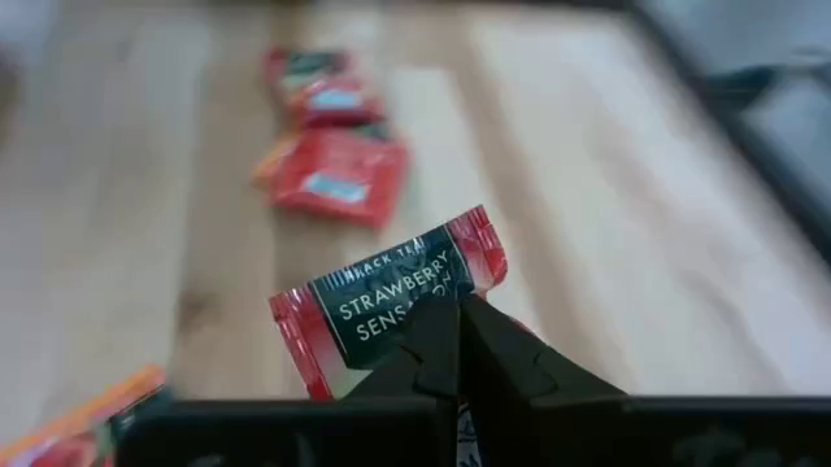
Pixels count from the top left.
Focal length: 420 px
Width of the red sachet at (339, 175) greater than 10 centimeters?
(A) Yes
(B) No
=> B
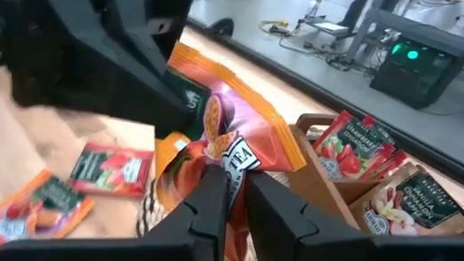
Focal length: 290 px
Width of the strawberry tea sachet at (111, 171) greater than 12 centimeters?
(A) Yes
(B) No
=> B
